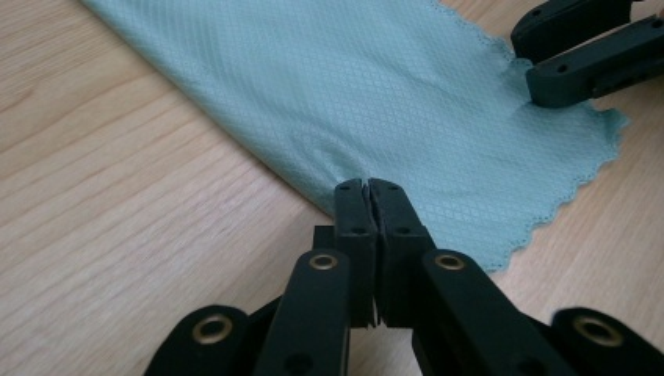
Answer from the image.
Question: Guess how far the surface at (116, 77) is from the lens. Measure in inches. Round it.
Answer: ~5 in.

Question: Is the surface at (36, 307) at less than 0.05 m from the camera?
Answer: No.

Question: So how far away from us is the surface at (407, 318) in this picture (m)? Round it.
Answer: ~0.07 m.

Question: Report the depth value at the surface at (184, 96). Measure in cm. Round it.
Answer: ~13 cm.

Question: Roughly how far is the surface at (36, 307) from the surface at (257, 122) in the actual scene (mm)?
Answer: ~84 mm.

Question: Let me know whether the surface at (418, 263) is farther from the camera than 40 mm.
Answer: Yes.

